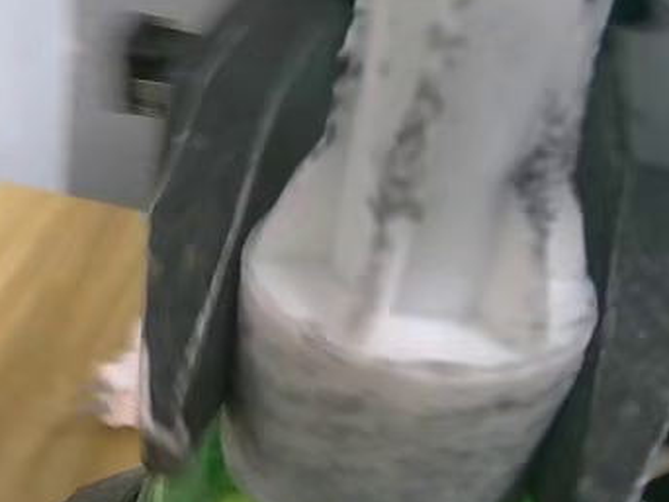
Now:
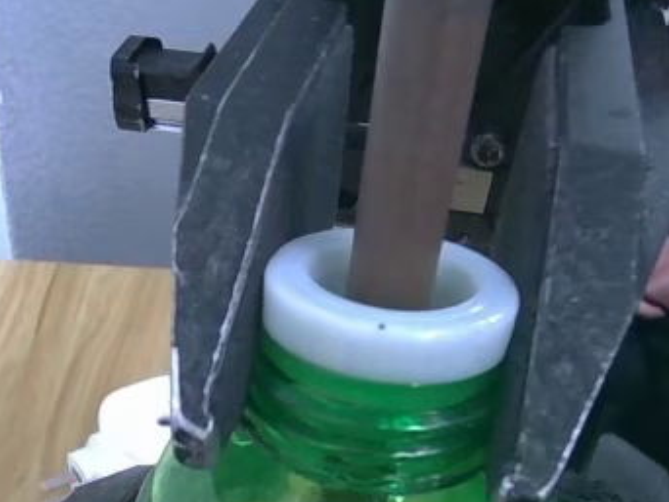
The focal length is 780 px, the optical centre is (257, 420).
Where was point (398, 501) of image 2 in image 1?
moved
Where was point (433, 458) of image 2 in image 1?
moved
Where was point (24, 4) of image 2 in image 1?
out of view
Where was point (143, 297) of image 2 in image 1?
hidden
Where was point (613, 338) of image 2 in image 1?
moved
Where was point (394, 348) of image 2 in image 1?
moved
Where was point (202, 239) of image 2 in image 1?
moved
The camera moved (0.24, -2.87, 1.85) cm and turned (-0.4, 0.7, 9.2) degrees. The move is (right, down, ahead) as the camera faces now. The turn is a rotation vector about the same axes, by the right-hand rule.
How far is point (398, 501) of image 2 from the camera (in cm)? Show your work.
Same point in image 1: it moved, so can't triangulate
Depth ≈ 6.3 cm
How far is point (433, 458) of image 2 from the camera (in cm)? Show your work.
Same point in image 1: it moved, so can't triangulate
Depth ≈ 6.2 cm
